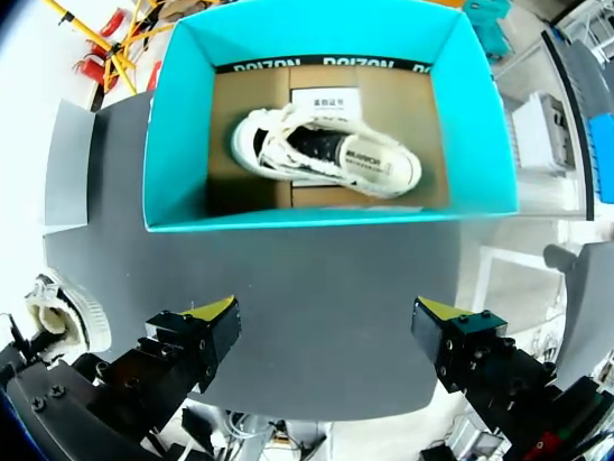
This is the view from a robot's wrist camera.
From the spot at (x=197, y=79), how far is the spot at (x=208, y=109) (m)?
0.06 meters
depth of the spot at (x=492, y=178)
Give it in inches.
8 inches
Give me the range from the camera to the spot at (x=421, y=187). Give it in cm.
33 centimeters
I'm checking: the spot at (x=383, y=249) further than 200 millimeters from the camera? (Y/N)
Y
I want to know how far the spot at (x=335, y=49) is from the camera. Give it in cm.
29 centimeters
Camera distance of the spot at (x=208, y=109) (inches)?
13 inches
